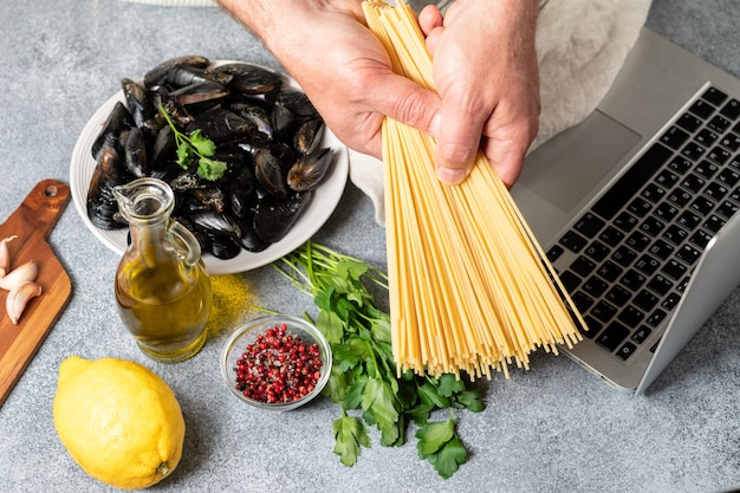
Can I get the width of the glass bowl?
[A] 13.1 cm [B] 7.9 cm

B

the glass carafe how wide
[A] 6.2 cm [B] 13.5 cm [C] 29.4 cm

A

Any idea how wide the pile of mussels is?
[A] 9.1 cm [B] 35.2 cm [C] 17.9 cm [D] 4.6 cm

C

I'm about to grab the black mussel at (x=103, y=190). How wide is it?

3.0 cm.

